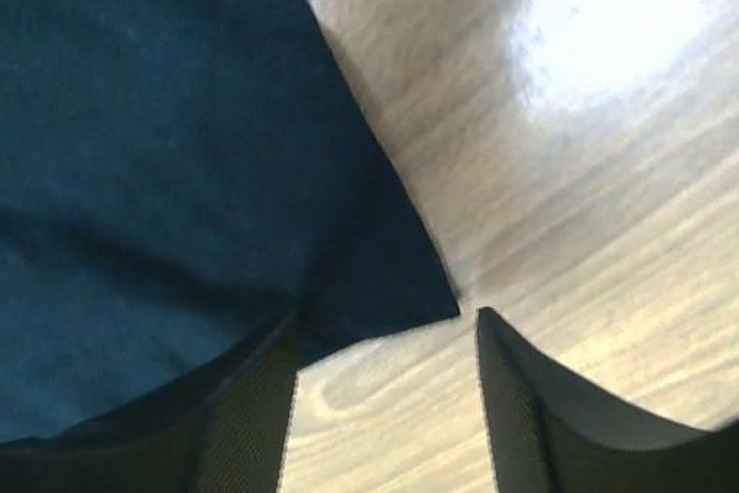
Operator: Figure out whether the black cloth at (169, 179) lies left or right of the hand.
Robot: left
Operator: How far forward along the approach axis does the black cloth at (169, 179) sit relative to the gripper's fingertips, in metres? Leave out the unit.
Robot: 0.017
